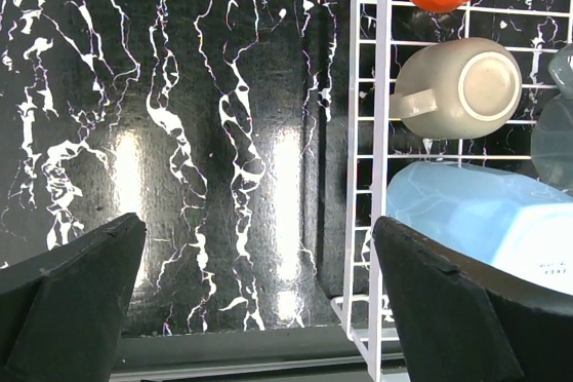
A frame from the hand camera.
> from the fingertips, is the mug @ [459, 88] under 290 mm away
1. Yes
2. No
1.
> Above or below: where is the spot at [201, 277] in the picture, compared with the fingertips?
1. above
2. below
2.
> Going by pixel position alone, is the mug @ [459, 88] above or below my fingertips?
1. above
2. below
1.
